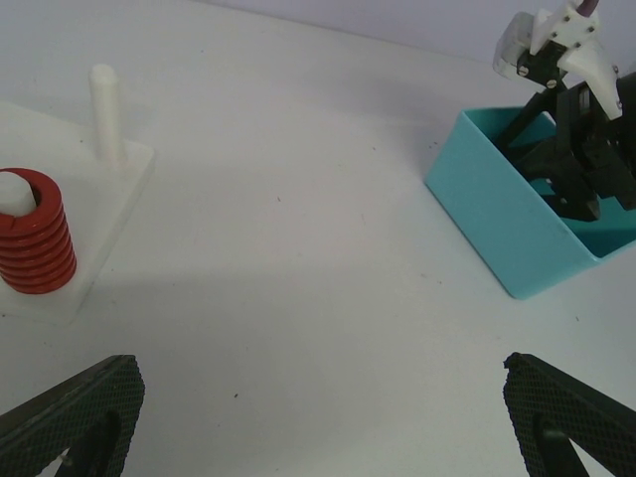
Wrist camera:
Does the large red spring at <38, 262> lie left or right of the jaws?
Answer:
I'm going with left.
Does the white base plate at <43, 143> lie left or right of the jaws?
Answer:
I'm going with left.
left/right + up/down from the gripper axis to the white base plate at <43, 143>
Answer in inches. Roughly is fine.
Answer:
It's 6 in to the left and 1 in up.
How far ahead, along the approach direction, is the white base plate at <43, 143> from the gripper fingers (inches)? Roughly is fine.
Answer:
Looks like 6 in.
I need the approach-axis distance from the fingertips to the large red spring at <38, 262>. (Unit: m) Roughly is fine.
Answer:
Close to 0.07 m.
